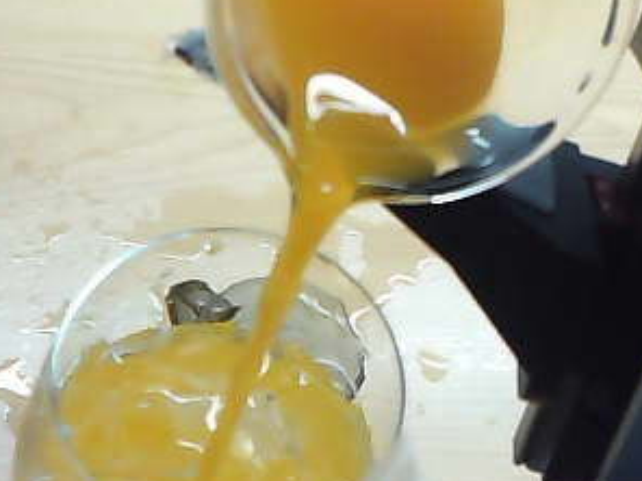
1. Which one's further back, the spot at pixel (172, 469) or the spot at pixel (83, 11)?
spot at pixel (83, 11)
2. Need depth of the spot at pixel (476, 358) from the camera. Use inches. Digits only.
17.2
3. Give the depth of the spot at pixel (35, 360) relative to the camera. Use inches. Digits only.
15.5
4. The spot at pixel (569, 48) or the spot at pixel (168, 120): which one is farther away from the camera?
spot at pixel (168, 120)
5. Is the spot at pixel (178, 436) more than 4in from where the picture was taken? Write 1 for yes and 0 for no.
1
6. The spot at pixel (168, 120) is how far from the spot at pixel (178, 436)? Use inches. Digits only.
11.5
